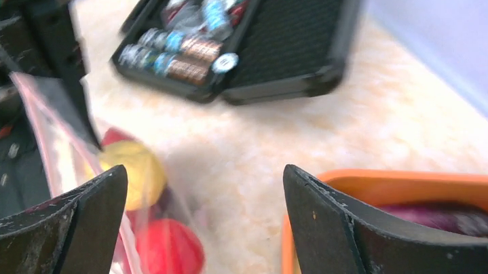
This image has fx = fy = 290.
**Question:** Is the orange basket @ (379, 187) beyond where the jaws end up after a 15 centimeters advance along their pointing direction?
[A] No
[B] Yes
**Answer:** [A] No

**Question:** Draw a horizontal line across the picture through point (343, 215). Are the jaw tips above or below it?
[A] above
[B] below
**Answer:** [A] above

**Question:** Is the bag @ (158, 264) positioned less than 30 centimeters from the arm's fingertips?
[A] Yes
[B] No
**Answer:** [A] Yes

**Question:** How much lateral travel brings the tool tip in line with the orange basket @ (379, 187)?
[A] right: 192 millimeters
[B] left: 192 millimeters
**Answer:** [A] right: 192 millimeters

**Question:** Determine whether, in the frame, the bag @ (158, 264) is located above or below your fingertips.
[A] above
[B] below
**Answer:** [B] below

